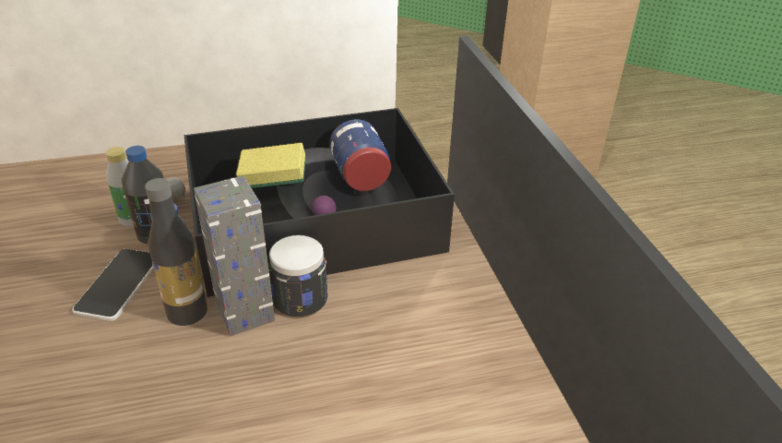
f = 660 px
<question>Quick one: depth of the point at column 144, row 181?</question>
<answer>105.6cm</answer>
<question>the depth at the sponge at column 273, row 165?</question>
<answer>110.1cm</answer>
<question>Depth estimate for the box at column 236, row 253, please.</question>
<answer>88.4cm</answer>
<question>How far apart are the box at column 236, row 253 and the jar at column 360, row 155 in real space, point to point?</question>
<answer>31.1cm</answer>
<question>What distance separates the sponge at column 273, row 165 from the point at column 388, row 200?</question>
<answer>22.4cm</answer>
